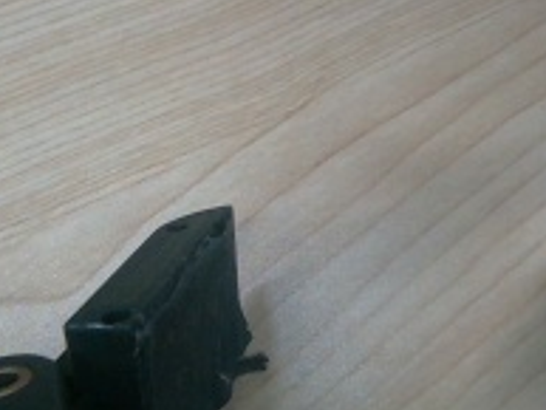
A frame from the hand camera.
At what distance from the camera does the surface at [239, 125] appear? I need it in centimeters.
12.9

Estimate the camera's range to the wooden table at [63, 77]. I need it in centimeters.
14.2

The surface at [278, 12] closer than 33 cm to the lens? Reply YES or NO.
YES

